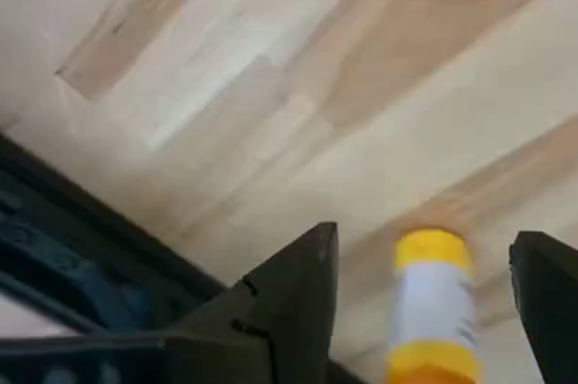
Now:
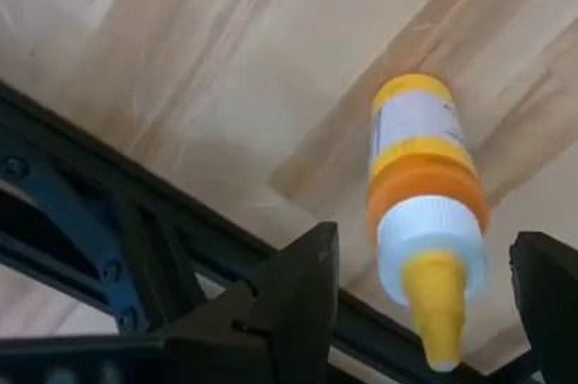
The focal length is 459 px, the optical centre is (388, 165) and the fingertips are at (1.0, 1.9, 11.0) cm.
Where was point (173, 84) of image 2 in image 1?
[213, 202]
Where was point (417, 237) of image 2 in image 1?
out of view
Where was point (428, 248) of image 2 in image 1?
out of view
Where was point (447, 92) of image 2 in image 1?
[465, 253]
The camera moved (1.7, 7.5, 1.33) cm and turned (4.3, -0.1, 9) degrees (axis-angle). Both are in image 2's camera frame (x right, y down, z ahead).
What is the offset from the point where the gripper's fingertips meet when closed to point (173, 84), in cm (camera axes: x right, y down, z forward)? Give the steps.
Match in image 1: (213, 202)
Lens distortion: small
With the camera's turn undone = (213, 202) rotated by (-4.3, 0.1, -9) degrees = (223, 264)
Parallax in y = 264 - 84 = 180 px
Pixels from centre = 264 - 165 = 99 px
Depth = (focal length · move down - pixels from centre · move ahead) / parallax = (459 · 7.5 - 99 · 1.33) / 180 = (3442.5 - 131.67) / 180 = 3310.83 / 180 = 18.4 cm
Right of the camera = (x - centre x) · depth / focal length = (173 - 388) · 18.4 / 459 = -8.6 cm
Down from the camera = (y - centre y) · depth / focal length = (84 - 165) · 18.4 / 459 = -3.2 cm
From the fingertips = (right, down, depth) - fingertips = (-8.6, -3.2, 18.4) - (1.0, 1.9, 11.0) = (-9.6, -5.1, 7.4) cm
If I closed now, would that point be between the fingertips? no
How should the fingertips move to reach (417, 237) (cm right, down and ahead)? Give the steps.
Match in image 1: out of view, so can't triangulate
Depth by eye ≈ 10.6 cm
Right of the camera = (x - centre x) · depth / focal length = (417 - 388) · 10.6 / 459 = 0.7 cm
Down from the camera = (y - centre y) · depth / focal length = (237 - 165) · 10.6 / 459 = 1.7 cm
From the fingertips = (right, down, depth) - fingertips = (0.7, 1.7, 10.6) - (1.0, 1.9, 11.0) = (-0.3, -0.2, -0.4) cm
If I closed now, would that point be between the fingertips? yes
